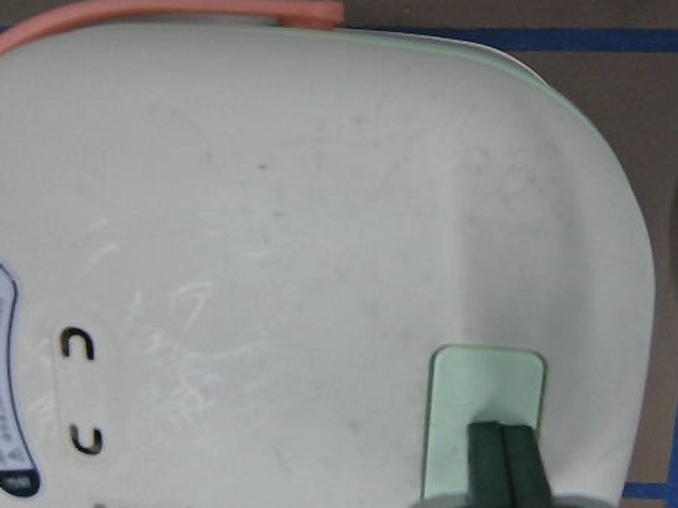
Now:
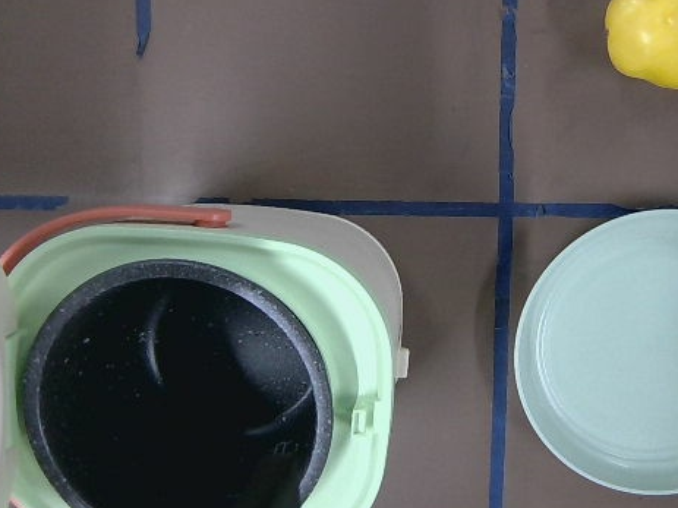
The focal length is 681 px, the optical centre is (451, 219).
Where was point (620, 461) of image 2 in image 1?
out of view
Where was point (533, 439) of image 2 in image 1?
out of view
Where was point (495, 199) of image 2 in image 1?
out of view
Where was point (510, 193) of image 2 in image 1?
out of view
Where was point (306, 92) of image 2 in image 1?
out of view
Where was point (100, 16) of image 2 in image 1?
out of view
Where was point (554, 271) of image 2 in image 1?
out of view
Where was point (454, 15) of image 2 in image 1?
out of view
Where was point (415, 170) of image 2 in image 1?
out of view
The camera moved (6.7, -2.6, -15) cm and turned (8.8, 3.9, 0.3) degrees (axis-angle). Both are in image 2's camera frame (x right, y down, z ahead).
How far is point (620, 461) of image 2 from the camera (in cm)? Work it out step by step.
Same point in image 1: out of view, so can't triangulate
Depth by eye ≈ 48.0 cm
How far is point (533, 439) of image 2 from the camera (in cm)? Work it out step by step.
Same point in image 1: out of view, so can't triangulate
Depth by eye ≈ 49.4 cm
